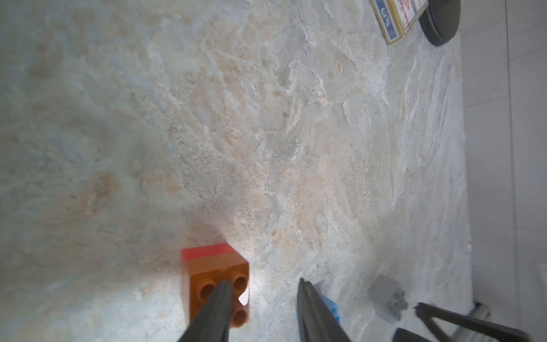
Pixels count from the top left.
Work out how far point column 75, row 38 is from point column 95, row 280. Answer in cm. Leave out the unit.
11.5
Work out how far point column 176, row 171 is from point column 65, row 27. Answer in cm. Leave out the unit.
8.2
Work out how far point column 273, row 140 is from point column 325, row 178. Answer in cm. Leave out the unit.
6.3
